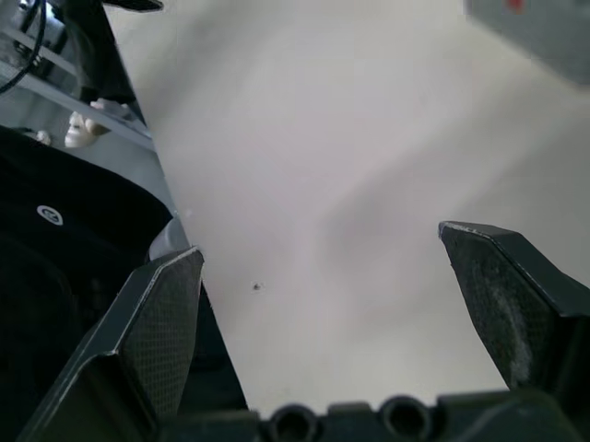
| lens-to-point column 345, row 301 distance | 16.4cm |
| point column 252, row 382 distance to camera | 17.5cm |
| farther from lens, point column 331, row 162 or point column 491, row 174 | Point column 331, row 162 |
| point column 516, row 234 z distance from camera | 7.8cm |
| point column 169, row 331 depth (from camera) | 7.7cm |
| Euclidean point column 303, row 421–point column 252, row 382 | 12.9cm |
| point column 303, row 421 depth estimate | 5.8cm |
